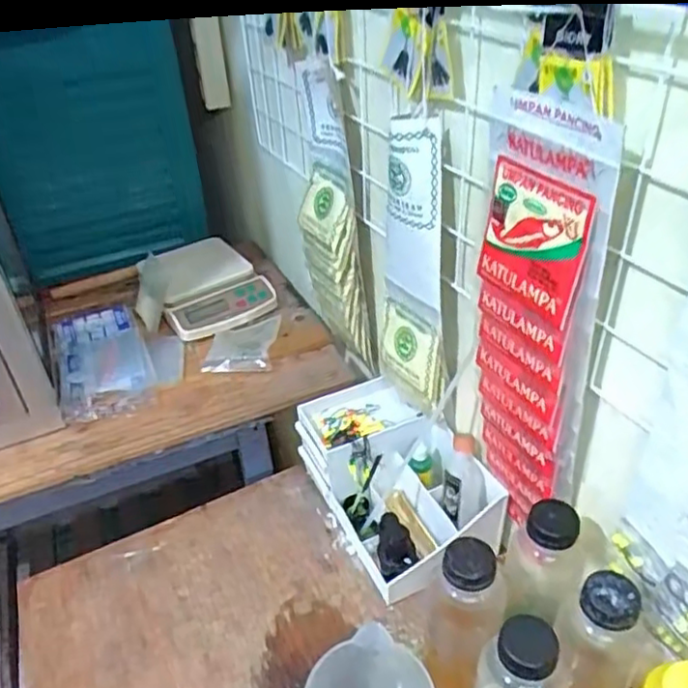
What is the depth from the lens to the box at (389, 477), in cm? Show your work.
Edges: (325, 395), (429, 584)
Real span parallel to the image plane ≈ 24.9 cm
Apparent span = √((429 − 325)² + (584 − 395)²) = 216 px
Focal length ≈ 650 px
Depth = focal length × real span ÷ apparent span = 650 × 24.9 ÷ 216 = 74.9 cm
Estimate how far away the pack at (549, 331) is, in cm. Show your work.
Edges: (557, 100), (519, 521)
Real span parallel to the image plane ≈ 33.8 cm
Apparent span = √((557 − 519)² + (521 − 100)²) = 423 px
Depth = focal length × real span ÷ apparent span = 650 × 33.8 ÷ 423 = 51.9 cm
